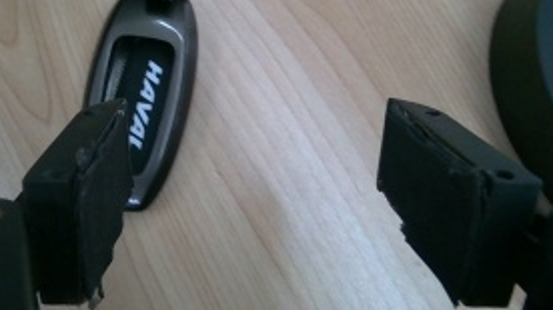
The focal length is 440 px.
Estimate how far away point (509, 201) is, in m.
0.068
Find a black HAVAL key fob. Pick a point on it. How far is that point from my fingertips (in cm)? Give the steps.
Where the fingertips would meet: pixel (251, 137), depth ~ 11.2 cm
Black HAVAL key fob: pixel (145, 55), depth ~ 17.2 cm
Ahead = object depth - fingertip depth = 17.2 - 11.2 = 6.0 cm
Right of the fingertips ~ -3.7 cm
Down from the fingertips ~ -2.8 cm
Straight-line distance = sqrt(ahead**2 + right**2 + down**2) = sqrt(6.0**2 + (-3.7)**2 + (-2.8)**2) = 7.6 cm
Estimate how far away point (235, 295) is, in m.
0.163
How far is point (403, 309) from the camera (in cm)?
16.2
